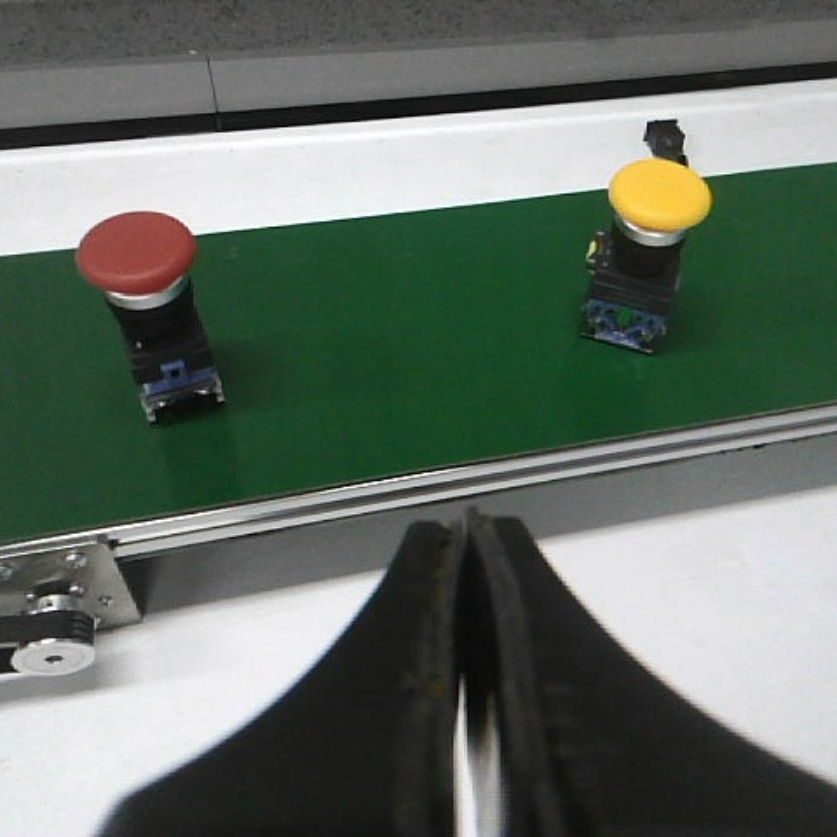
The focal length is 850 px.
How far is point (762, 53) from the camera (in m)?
0.617
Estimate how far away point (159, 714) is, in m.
0.332
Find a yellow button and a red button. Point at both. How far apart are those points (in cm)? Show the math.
Yellow button: at (661, 196), depth: about 31.9 cm
Red button: at (138, 251), depth: about 28.2 cm
Offset across the image: about 18.2 cm
Depth offset = 31.9 - 28.2 = 3.7 cm
Total distance = sqrt(offset across the image^2 + depth offset^2) = sqrt(18.2^2 + 3.7^2) = 18.6 cm
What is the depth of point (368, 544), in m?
0.382
